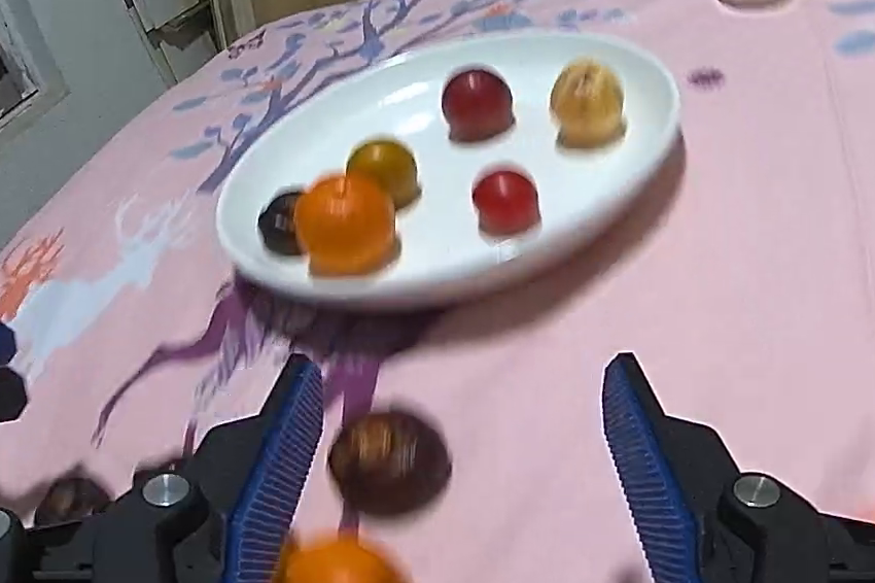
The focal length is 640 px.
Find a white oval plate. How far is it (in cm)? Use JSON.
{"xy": [372, 107], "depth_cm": 42.9}
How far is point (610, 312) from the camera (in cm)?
24.1
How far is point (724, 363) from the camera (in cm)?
20.3
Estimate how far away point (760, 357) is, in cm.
19.9
